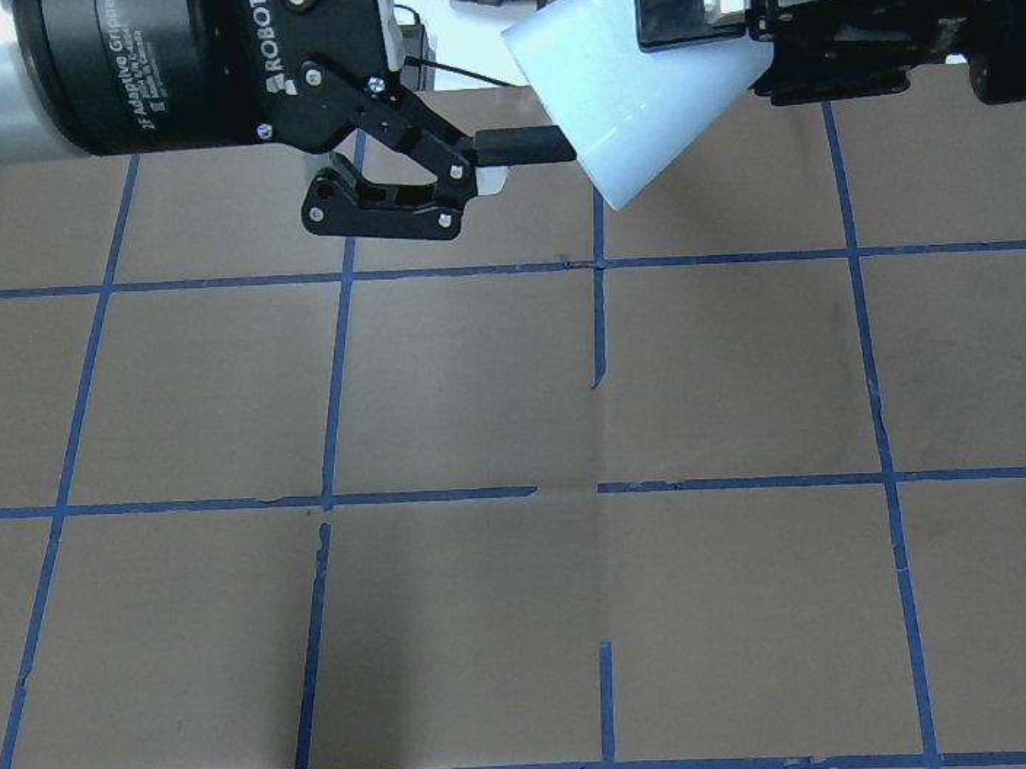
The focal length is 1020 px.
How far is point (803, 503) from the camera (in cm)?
86.7
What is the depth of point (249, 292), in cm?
99.5
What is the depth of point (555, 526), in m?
0.87
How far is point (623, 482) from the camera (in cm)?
88.4
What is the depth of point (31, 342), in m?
0.98
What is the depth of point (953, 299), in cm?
94.6
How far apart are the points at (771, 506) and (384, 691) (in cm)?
35.7
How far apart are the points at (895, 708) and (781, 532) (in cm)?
16.8
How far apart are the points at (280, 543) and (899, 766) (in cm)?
53.9
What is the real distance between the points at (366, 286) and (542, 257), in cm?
17.3
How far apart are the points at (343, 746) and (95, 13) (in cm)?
59.4
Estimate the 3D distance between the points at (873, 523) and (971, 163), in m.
0.40
